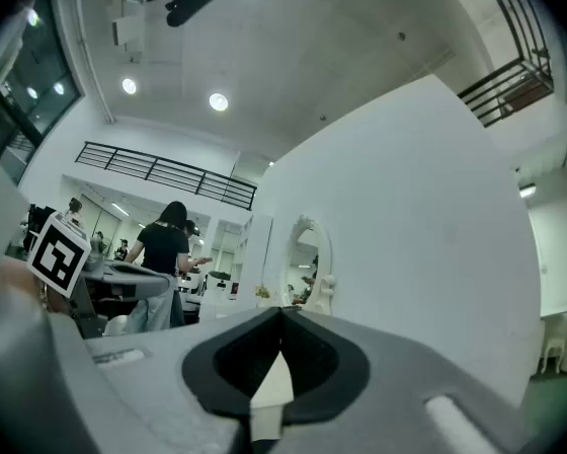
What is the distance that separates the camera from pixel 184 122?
3972mm

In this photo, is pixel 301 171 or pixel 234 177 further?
pixel 234 177

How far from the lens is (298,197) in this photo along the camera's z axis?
139.3 cm

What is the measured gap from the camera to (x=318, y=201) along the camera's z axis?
1.059 metres

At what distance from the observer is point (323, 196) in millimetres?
1020

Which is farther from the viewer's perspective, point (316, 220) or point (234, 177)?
point (234, 177)

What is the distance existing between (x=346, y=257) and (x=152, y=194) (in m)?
4.440

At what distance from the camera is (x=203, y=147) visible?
429.8cm

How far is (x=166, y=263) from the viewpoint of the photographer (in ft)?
3.617

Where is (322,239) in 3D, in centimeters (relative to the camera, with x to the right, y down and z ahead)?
(21.6, 7.0, 83.1)

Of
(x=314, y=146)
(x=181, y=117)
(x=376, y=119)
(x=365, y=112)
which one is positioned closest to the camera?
(x=376, y=119)

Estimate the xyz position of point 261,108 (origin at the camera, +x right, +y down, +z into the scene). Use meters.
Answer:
(-0.668, -3.676, 4.066)

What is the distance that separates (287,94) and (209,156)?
3.021 metres

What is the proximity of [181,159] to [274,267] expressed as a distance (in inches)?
178.51

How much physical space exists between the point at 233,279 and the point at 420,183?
231.4 cm

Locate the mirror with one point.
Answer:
(307, 259)

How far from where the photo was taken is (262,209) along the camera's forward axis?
2.597 metres

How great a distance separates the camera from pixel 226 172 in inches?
173.40
